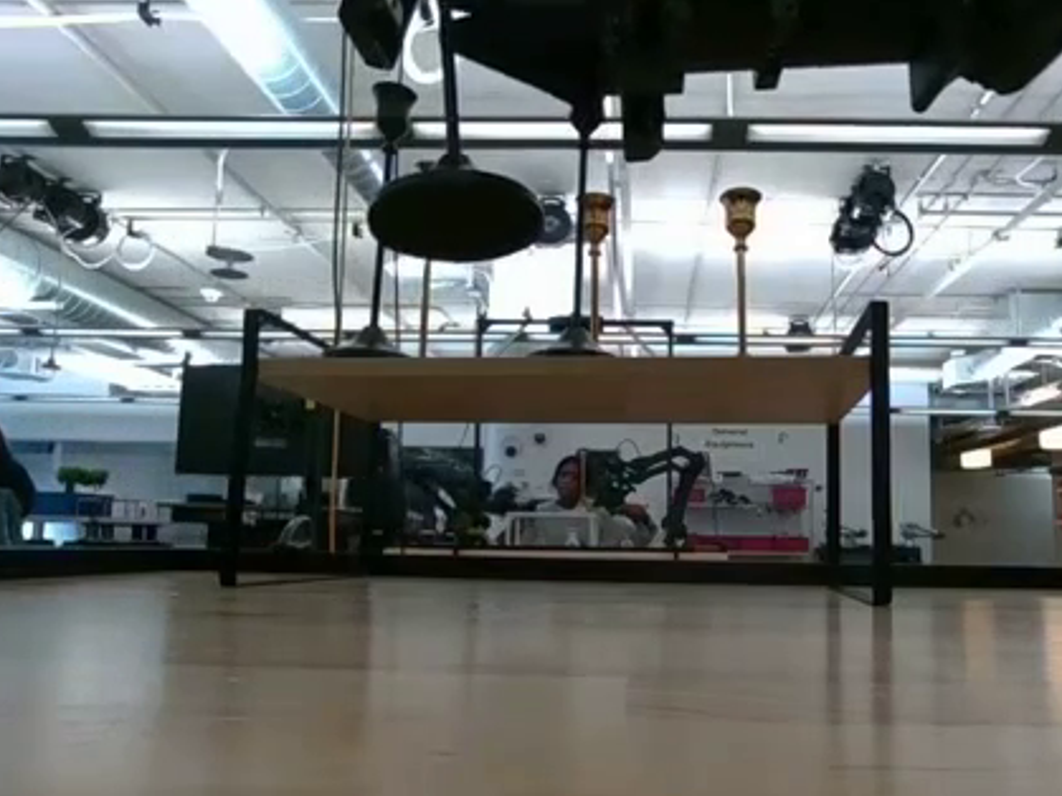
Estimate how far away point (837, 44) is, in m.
0.338
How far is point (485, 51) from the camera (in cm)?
36.3
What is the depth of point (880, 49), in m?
0.342
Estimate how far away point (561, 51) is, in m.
0.367
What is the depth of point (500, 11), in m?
0.326
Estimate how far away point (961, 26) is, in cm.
32.7
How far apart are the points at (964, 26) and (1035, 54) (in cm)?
4.7
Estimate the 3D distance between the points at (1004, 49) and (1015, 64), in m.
0.012
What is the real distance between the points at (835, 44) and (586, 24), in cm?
10.3
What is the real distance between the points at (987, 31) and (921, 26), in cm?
3.8
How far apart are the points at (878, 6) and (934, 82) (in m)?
0.038
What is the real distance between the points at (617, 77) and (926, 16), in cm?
13.3
